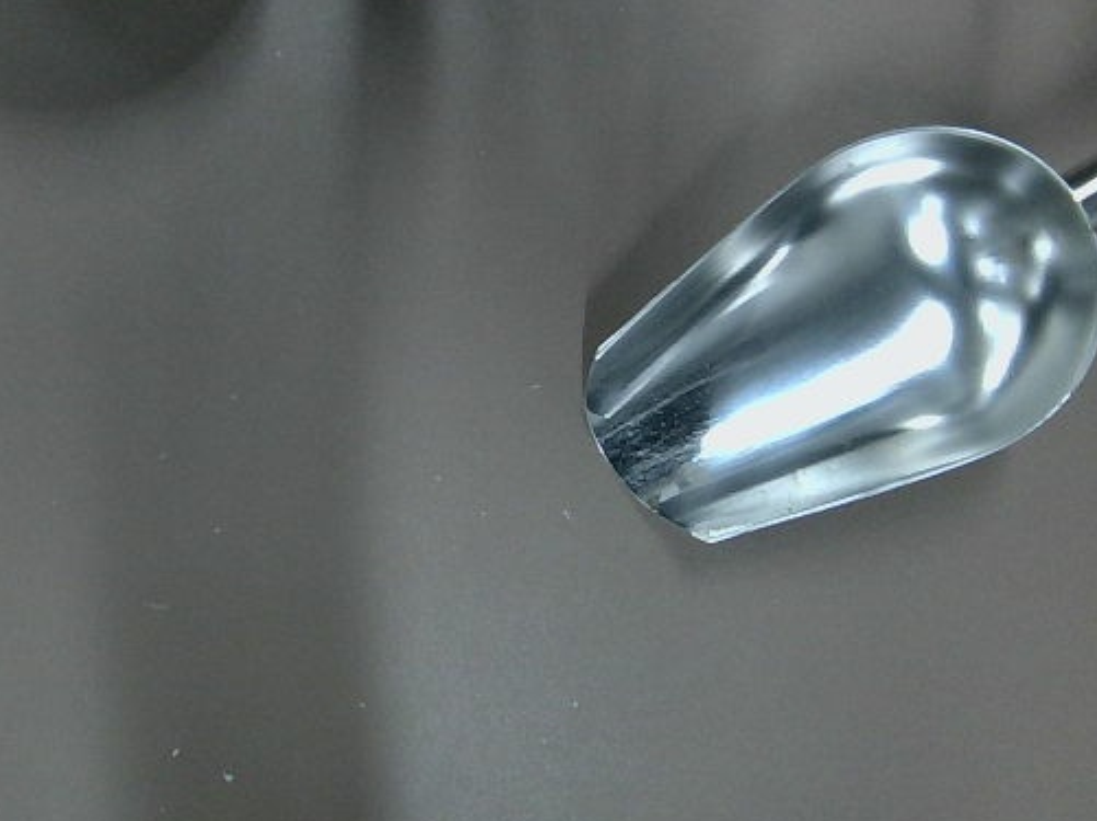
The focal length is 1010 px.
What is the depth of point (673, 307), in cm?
30.6
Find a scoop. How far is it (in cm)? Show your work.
Pixel: (898, 318)
Opposite edges: (821, 161), (927, 477)
Apparent span = sqrt((927 - 821)**2 + (477 - 161)**2) = 333 px
True span ~ 9.9 cm
Distance from the camera = focal length * true span / apparent span = 1010 * 9.9 / 333 = 30.0 cm
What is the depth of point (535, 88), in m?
0.323
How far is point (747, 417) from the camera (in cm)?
31.0
